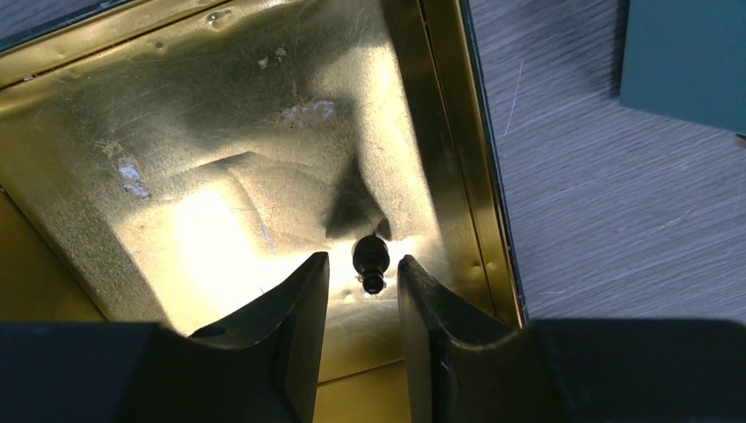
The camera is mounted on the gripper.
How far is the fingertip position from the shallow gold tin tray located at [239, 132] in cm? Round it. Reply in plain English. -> 7 cm from the fingertips.
